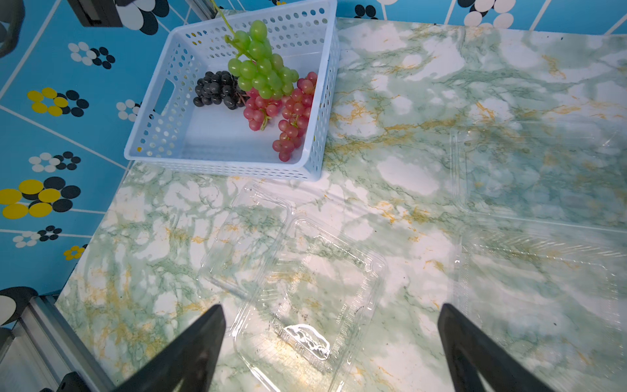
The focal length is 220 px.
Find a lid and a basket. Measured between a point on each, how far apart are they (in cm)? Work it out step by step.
Lid: pixel (534, 170), depth: about 26.4 cm
Basket: pixel (186, 138), depth: about 44.3 cm
Gap in the image plane: about 54.1 cm
Depth gap = 44.3 - 26.4 = 17.9 cm
Straight-line distance = sqrt(gap in the image plane^2 + depth gap^2) = sqrt(54.1^2 + 17.9^2) = 57.0 cm
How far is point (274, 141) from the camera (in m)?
0.349
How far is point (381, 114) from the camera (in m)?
0.339
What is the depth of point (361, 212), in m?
0.306
